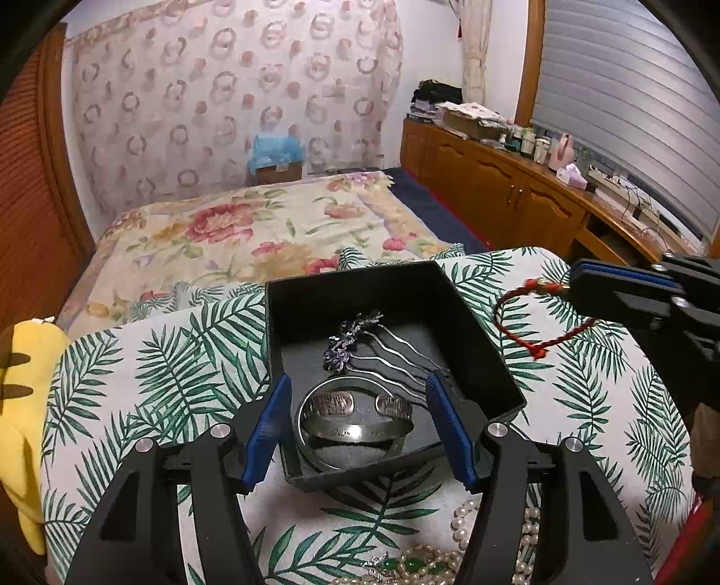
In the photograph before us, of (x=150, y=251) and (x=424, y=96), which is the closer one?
(x=150, y=251)

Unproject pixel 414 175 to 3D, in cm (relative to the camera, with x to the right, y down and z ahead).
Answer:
(41.8, -100.4, 193.0)

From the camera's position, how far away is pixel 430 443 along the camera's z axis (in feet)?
0.532

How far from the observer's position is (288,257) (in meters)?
0.738

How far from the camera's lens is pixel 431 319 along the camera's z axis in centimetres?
21.8

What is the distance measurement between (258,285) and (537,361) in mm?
610

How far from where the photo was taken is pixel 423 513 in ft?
0.424

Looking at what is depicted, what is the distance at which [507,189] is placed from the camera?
120.9 cm

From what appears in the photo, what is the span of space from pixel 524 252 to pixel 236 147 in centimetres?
184.5

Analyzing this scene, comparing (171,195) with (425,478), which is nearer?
(425,478)

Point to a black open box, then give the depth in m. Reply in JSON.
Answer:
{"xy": [491, 360], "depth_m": 0.153}

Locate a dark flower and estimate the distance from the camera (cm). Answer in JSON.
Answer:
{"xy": [344, 344], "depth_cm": 19.8}

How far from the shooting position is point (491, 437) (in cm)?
7.0

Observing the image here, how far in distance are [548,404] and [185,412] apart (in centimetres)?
28.6

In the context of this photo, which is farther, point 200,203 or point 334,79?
point 334,79

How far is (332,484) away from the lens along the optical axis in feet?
0.414

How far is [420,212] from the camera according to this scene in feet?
3.342

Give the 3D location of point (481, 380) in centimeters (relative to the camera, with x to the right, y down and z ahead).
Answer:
(7.9, 4.8, 16.4)

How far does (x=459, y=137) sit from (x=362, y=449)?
1.769 meters

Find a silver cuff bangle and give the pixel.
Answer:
(356, 421)

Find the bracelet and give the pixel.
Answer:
[527,333]

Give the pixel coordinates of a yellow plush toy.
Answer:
(23,405)
